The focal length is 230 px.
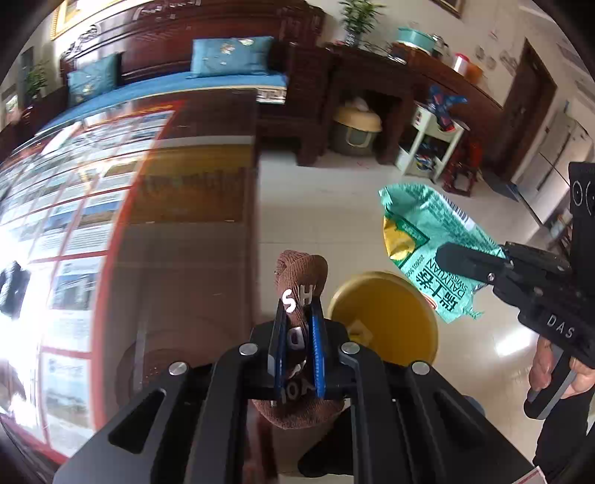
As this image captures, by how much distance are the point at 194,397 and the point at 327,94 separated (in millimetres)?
1309

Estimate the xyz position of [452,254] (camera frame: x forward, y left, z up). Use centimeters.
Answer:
(11.5, -9.2, -0.4)

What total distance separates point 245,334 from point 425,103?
5.635ft

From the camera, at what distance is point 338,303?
55.6cm

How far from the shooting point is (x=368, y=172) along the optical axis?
4.398 ft

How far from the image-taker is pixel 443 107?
1.07 meters

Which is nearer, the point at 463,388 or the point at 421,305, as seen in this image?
the point at 421,305

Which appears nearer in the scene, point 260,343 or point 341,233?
point 260,343

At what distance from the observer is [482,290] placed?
901 millimetres

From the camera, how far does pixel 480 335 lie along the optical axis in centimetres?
73.9

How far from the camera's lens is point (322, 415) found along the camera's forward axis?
8.5cm

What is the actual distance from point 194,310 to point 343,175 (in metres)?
1.24

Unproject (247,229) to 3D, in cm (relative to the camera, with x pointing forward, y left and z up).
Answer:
(22.1, 5.0, 1.9)

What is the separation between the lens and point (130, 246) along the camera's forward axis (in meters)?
0.18

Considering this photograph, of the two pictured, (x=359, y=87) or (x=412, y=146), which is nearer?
(x=359, y=87)

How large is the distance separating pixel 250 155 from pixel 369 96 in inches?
56.13

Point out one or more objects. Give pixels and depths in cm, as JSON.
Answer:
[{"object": "brown sock", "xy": [301, 276], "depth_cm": 11.3}, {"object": "wrapper", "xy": [420, 231], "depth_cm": 12.5}, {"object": "yellow bin", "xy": [383, 317], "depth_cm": 61.7}]

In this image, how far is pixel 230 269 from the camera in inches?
7.45
